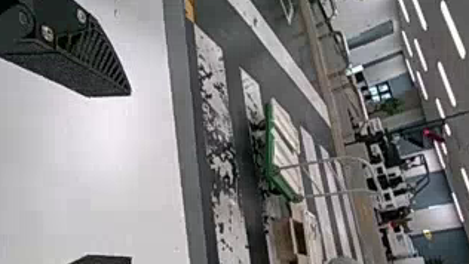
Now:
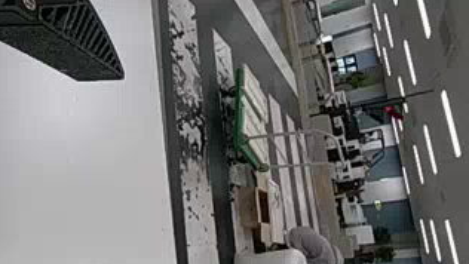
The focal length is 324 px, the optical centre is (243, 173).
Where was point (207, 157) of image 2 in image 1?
[239, 189]
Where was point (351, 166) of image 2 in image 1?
[393, 195]
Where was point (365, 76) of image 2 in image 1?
[401, 102]
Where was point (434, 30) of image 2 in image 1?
[468, 50]
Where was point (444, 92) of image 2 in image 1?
out of view
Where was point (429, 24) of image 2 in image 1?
[463, 44]
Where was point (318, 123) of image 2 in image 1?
[354, 152]
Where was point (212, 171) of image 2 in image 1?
[245, 202]
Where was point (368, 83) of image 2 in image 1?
[405, 109]
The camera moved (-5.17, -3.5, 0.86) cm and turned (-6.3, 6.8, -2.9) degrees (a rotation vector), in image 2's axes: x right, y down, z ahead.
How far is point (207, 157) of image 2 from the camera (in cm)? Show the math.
In image 1: (239, 189)
Lens distortion: small
With the camera's turn undone = (239, 189) rotated by (6.3, -6.8, 2.9) degrees = (200, 152)
Parallax in x = 200 - 207 = -7 px, too small to triangulate
Estimated depth ≈ 243.2 cm
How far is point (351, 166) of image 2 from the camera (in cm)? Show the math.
In image 1: (393, 195)
Lens distortion: small
With the camera's turn undone = (393, 195) rotated by (6.3, -6.8, 2.9) degrees = (348, 165)
Parallax in x = 348 - 351 = -3 px, too small to triangulate
Estimated depth ≈ 961.2 cm
